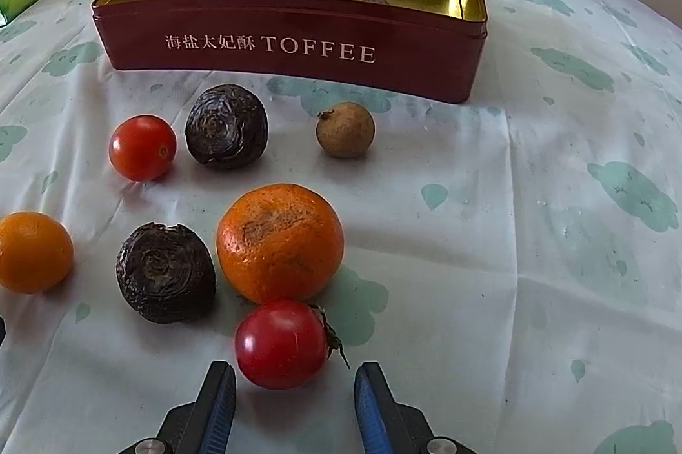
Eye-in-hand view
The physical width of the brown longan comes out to 0.025 meters.
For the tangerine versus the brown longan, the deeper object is the brown longan.
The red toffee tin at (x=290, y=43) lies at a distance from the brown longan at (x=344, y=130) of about 0.072 meters.
